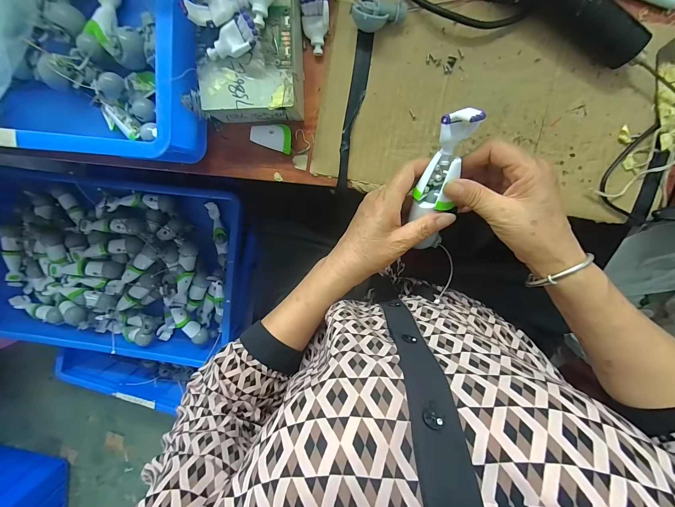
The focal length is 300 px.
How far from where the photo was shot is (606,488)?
0.123 m

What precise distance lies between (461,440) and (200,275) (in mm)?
614

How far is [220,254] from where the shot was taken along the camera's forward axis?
649 mm

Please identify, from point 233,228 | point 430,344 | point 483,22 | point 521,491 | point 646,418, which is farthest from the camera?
point 233,228

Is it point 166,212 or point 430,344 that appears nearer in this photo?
point 430,344

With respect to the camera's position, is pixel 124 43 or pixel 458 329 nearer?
pixel 458 329

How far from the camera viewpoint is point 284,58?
0.913 ft

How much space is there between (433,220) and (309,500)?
0.228 m

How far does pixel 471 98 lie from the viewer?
317 mm

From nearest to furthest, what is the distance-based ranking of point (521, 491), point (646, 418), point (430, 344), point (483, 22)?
point (521, 491), point (430, 344), point (646, 418), point (483, 22)

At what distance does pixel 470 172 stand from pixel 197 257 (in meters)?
0.563

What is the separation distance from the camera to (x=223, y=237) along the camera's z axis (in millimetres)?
657

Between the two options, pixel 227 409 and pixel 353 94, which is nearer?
pixel 227 409

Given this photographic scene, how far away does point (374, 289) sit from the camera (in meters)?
0.394

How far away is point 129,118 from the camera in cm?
32.9

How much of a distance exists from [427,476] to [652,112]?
1.311 feet

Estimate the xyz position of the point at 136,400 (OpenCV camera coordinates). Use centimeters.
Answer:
(-52.7, 38.3, 78.8)

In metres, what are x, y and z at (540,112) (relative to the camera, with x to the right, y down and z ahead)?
(0.211, -0.147, 0.313)

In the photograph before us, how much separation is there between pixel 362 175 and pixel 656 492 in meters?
0.301

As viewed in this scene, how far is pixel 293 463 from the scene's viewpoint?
0.146 m

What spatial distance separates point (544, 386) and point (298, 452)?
0.136m

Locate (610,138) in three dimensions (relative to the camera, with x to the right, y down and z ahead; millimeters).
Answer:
(280, -118, 309)

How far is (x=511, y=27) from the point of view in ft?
0.983
